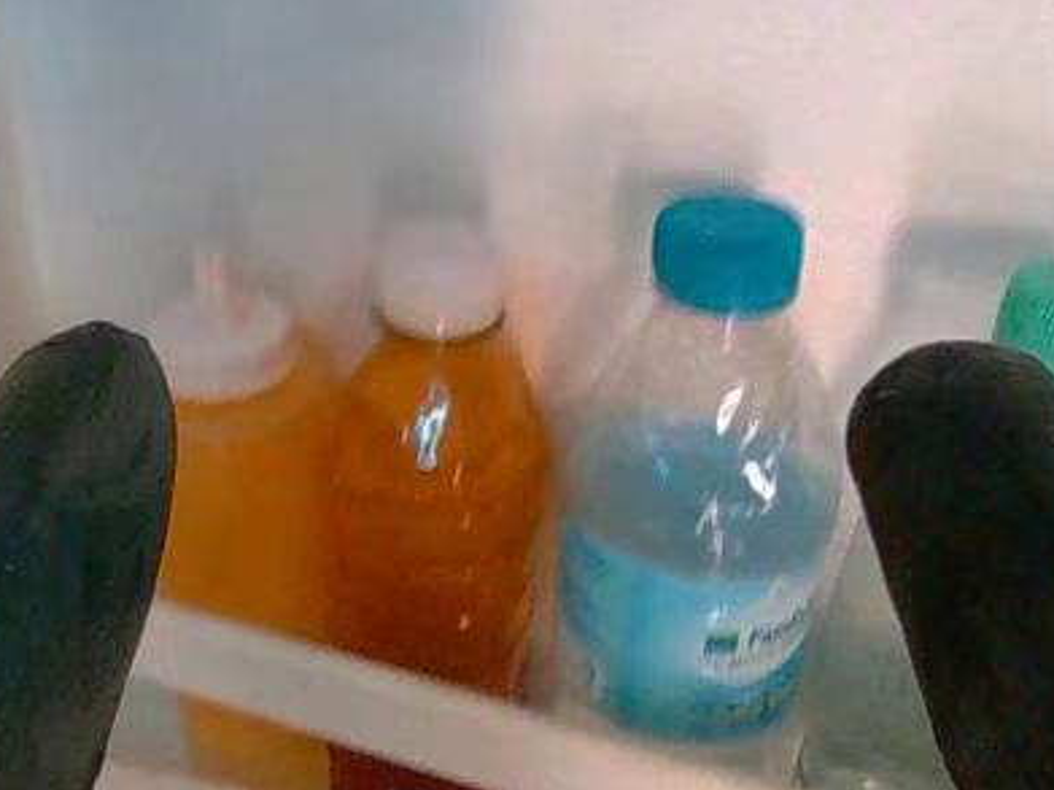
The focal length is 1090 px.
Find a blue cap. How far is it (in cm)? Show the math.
Pixel: (726, 249)
Opposite edges: (653, 253), (801, 253)
Size in the image = 801 - 653 = 148 px
Real size: about 2.8 cm
Distance = focal length * real size / size in the image = 1090 * 2.8 / 148 = 20.6 cm
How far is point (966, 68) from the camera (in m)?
0.209
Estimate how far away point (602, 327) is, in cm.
25.4
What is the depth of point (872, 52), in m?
0.214
